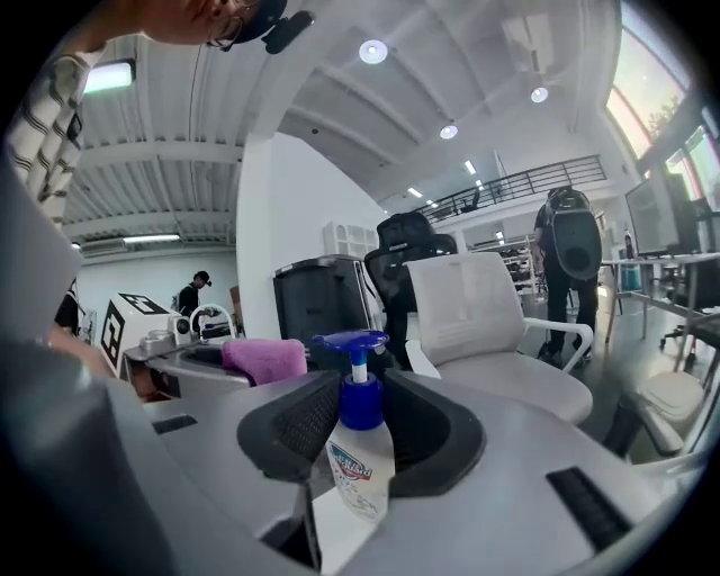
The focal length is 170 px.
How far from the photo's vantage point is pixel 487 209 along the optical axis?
4.013 m

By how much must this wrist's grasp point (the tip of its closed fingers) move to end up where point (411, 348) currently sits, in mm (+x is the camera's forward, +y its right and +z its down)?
(419, 170, 146)

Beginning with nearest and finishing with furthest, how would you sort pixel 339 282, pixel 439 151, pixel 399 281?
1. pixel 399 281
2. pixel 339 282
3. pixel 439 151

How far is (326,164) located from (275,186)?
4.139 feet

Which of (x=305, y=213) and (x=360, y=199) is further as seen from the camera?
(x=360, y=199)

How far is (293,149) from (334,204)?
120.9cm

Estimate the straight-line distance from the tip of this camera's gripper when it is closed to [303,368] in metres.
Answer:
0.049

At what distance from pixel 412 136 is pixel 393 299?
6390 mm

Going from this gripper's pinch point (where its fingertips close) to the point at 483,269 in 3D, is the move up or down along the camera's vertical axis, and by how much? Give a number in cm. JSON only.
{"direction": "up", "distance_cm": 13.0}

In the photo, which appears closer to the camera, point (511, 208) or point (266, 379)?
point (266, 379)

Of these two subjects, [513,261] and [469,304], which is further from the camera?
[513,261]

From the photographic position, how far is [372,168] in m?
5.585

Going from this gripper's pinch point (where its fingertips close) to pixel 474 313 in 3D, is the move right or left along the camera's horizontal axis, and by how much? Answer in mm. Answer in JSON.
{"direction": "right", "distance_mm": 458}

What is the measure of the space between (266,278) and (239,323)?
1271 mm

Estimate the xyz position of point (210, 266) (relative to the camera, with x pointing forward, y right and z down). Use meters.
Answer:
(3.090, -3.372, -0.476)

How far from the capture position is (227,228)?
9.227ft

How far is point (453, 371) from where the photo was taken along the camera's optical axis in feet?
1.778

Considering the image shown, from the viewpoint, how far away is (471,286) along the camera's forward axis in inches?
24.94

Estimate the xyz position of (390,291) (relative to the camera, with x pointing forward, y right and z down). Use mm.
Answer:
(964, 171, 27)

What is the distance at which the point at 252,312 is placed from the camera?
111.4cm

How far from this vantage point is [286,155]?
7.171ft

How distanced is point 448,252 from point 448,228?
4.977 meters

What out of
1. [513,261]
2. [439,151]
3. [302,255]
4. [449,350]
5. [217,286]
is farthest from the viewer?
[439,151]

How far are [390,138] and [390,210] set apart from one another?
292.6cm

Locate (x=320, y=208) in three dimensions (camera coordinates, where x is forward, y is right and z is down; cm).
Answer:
(254.6, -65.5, -125.7)

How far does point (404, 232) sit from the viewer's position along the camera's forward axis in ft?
2.637

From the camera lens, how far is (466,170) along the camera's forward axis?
15.656 feet
